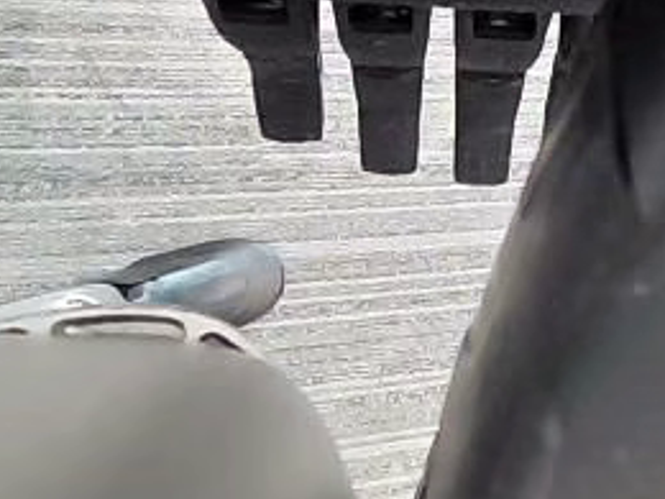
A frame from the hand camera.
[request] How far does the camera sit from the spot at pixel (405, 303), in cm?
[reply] 64.7 centimeters
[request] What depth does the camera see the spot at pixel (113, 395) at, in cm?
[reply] 17.5 centimeters
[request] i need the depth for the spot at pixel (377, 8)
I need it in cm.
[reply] 11.8 centimeters
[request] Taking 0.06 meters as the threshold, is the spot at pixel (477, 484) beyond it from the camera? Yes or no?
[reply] Yes
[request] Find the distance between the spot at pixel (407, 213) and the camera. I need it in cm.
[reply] 64.7 centimeters
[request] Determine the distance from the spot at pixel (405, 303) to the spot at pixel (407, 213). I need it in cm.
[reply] 7.3 centimeters
